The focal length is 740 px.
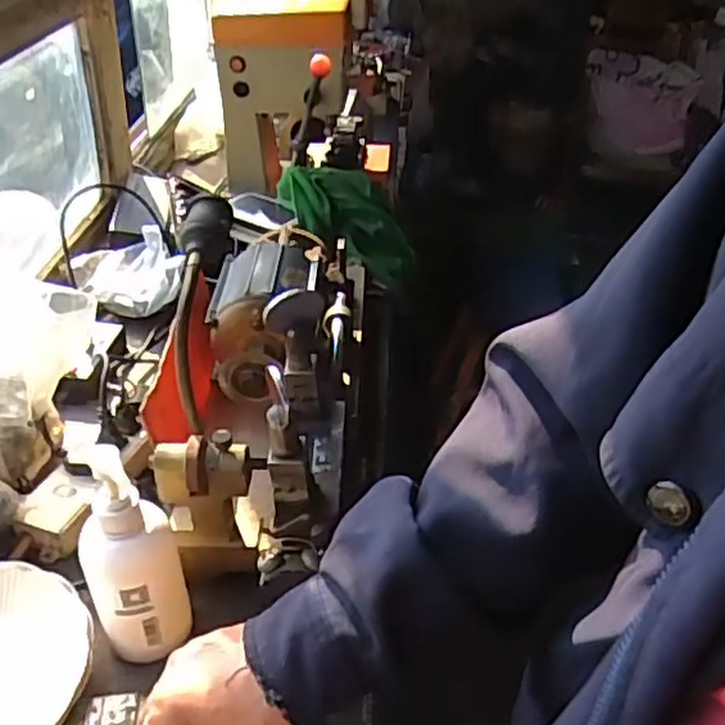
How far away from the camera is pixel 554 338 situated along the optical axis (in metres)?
0.356

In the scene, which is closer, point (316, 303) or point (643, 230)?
point (643, 230)

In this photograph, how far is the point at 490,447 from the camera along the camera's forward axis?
0.414 meters

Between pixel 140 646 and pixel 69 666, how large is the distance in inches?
1.84

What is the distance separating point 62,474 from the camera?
2.079ft

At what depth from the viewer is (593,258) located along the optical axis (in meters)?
1.630

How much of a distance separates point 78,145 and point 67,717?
650 millimetres

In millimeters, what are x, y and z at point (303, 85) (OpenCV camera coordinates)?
(-73, -343, 922)

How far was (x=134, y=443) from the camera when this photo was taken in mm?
676

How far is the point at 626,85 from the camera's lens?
1.829 metres

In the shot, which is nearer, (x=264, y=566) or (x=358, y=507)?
(x=358, y=507)

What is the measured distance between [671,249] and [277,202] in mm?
672

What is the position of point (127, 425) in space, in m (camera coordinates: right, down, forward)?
(-0.213, 0.057, 0.676)

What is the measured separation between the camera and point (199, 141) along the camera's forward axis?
1.181m

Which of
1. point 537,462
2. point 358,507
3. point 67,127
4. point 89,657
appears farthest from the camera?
point 67,127

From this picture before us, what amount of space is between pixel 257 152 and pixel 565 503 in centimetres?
79.6

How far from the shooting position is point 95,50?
2.760 feet

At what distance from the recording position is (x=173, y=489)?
1.752 feet

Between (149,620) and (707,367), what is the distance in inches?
16.27

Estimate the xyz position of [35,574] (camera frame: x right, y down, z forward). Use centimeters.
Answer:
(-23.9, 15.5, 54.6)

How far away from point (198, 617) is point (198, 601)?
0.012 meters

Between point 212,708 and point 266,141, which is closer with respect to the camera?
point 212,708

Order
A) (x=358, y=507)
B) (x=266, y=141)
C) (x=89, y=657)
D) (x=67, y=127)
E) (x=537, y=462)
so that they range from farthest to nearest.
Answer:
(x=266, y=141)
(x=67, y=127)
(x=89, y=657)
(x=358, y=507)
(x=537, y=462)
